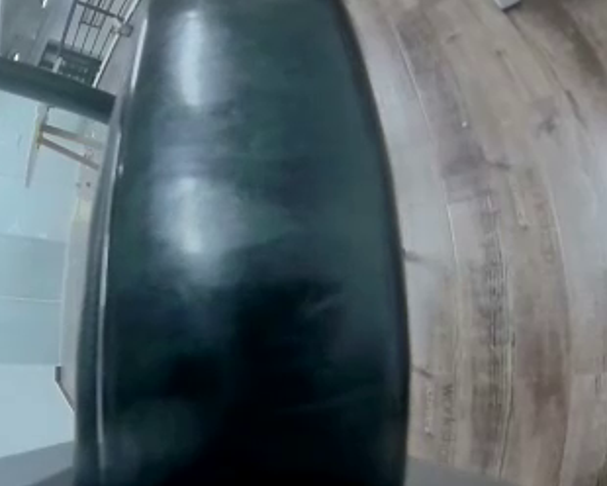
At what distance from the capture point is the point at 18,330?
2.90 meters

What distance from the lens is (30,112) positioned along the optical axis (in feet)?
11.82

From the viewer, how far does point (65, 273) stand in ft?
12.07

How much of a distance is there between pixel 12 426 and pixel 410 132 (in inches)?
127.06

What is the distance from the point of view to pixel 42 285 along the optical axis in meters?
3.35

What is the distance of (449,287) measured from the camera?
1.900ft

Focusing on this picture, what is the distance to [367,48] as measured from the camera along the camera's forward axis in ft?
2.60

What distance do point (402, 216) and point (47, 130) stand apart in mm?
1256

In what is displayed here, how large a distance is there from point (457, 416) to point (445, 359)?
4.43 inches

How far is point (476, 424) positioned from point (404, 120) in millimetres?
653

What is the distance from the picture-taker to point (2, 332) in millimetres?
2700

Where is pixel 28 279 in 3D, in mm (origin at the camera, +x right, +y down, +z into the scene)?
(-4107, 448, 3188)

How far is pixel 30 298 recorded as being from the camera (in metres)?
3.15

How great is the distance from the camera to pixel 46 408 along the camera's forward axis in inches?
77.29

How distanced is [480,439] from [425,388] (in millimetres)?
145

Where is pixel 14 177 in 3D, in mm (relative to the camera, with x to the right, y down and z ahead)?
(-4476, -1245, 3265)

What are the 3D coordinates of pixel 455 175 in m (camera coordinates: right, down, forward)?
(0.315, -0.141, 0.609)
